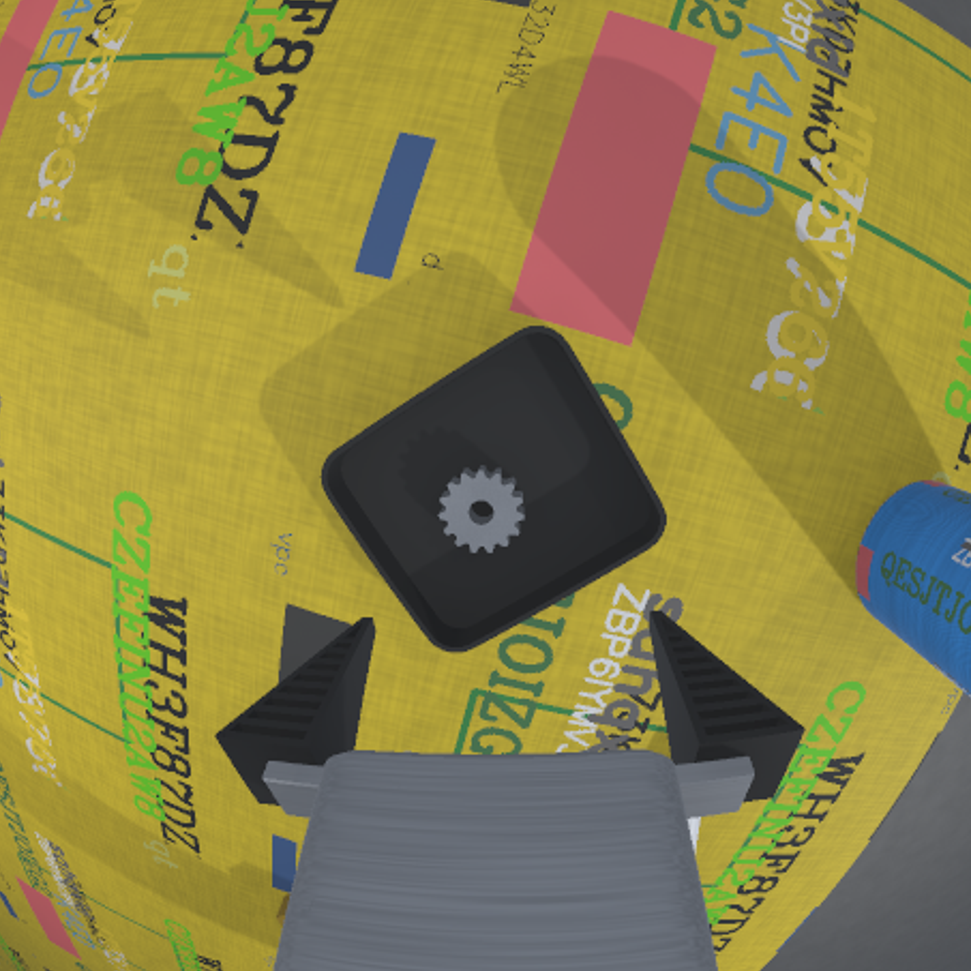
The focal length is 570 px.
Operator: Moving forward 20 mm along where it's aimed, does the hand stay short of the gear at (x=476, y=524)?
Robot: yes
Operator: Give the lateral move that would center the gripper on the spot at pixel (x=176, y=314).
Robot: 147 mm to the left
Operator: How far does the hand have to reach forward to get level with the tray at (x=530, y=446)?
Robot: 75 mm
